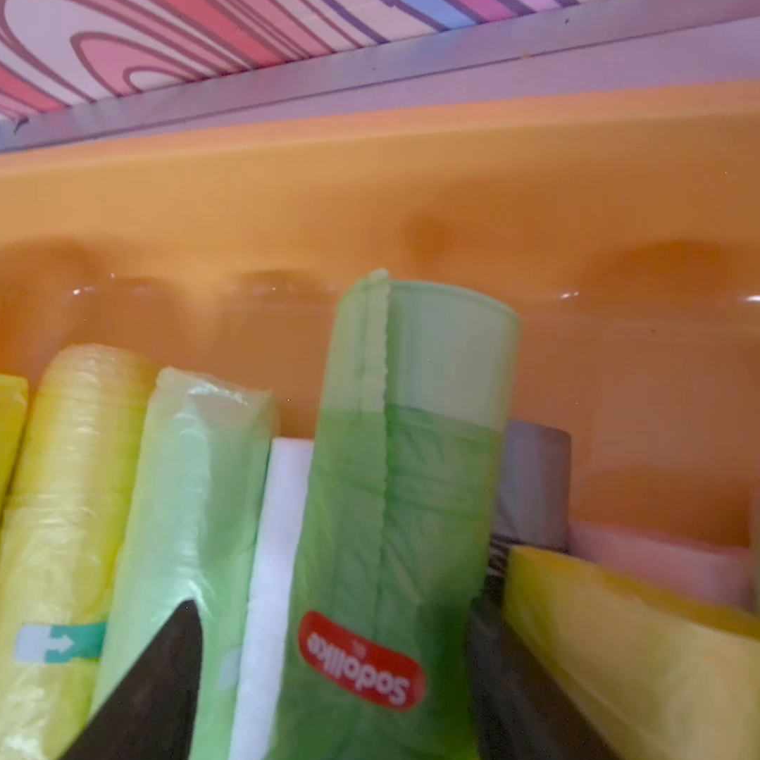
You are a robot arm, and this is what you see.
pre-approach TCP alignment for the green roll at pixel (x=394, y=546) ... 0.011 meters to the right; 0.017 meters up
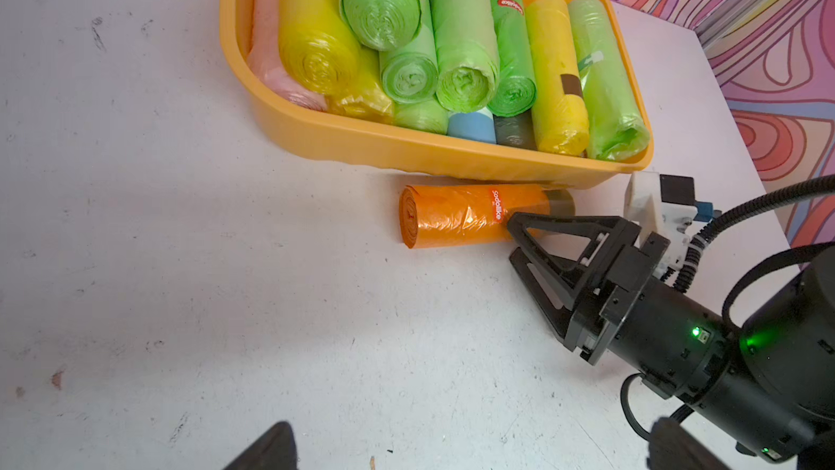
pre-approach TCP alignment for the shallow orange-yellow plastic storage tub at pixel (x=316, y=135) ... 0.092 meters to the left; 0.043 meters up
